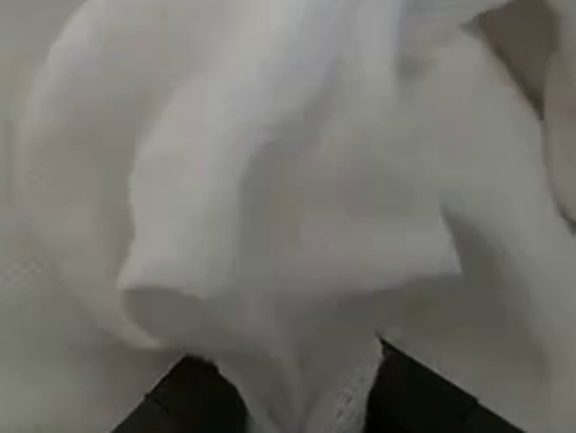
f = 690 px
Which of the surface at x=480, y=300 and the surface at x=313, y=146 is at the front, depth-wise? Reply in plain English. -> Between the surface at x=480, y=300 and the surface at x=313, y=146, the one more in the foreground is the surface at x=313, y=146.
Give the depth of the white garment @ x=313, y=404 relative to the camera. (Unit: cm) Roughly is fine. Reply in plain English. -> The camera sees the white garment @ x=313, y=404 at a depth of 8 centimetres.
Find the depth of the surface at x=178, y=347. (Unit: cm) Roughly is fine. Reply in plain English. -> The picture puts the surface at x=178, y=347 at a depth of 8 centimetres.
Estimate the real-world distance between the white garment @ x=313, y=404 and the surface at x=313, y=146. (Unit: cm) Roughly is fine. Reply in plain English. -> The distance separating the white garment @ x=313, y=404 and the surface at x=313, y=146 is roughly 3 centimetres.
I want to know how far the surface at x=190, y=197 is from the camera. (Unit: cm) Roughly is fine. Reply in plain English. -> The picture puts the surface at x=190, y=197 at a depth of 8 centimetres.
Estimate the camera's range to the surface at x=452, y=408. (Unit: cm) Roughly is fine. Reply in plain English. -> In camera coordinates, the surface at x=452, y=408 has a depth of 8 centimetres.
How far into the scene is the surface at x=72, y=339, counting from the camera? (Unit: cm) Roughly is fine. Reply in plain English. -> The surface at x=72, y=339 sits 9 centimetres from the camera.
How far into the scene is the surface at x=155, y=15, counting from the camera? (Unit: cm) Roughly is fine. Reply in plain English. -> The depth of the surface at x=155, y=15 is 9 centimetres.
